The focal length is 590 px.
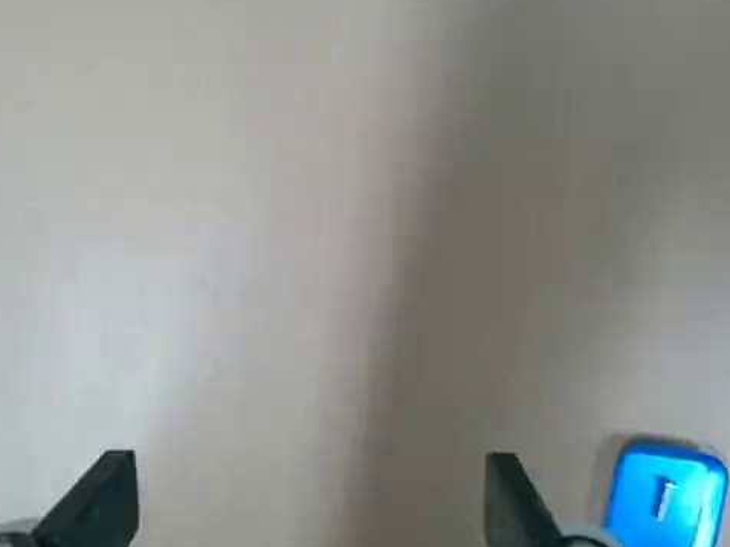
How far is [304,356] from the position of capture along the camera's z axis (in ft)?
1.487

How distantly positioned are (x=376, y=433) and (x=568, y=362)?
15.8 cm

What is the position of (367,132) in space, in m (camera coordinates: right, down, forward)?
(0.001, -0.106, 0.443)

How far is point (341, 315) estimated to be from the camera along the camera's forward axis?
0.452 m

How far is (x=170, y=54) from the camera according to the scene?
431 millimetres

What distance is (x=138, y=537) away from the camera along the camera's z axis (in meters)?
0.458

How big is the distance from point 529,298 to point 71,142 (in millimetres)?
365

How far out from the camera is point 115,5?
0.427 meters

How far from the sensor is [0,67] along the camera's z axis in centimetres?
42.6

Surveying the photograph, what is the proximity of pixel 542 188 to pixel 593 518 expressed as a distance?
0.864ft

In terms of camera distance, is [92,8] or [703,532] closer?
[92,8]

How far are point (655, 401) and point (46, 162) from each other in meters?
0.501

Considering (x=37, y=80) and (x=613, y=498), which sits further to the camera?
(x=613, y=498)

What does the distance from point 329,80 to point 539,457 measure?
0.332 meters

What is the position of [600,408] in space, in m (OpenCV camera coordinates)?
(0.184, 0.105, 0.467)

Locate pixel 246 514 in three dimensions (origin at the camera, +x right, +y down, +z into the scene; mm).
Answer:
(-93, 188, 461)

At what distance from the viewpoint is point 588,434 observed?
46.8 cm

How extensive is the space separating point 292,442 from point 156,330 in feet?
0.443

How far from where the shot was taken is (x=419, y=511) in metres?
0.467

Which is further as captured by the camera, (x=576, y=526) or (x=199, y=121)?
(x=576, y=526)

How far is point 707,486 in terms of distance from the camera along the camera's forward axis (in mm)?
461
